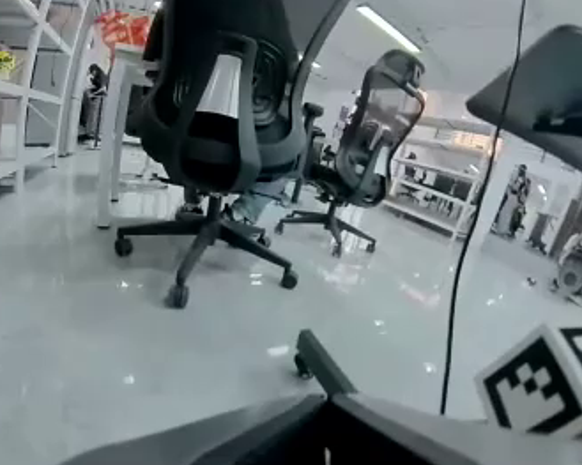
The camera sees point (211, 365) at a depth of 55.4 cm.
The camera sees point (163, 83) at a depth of 67.4 cm.
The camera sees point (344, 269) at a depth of 126.6 cm.
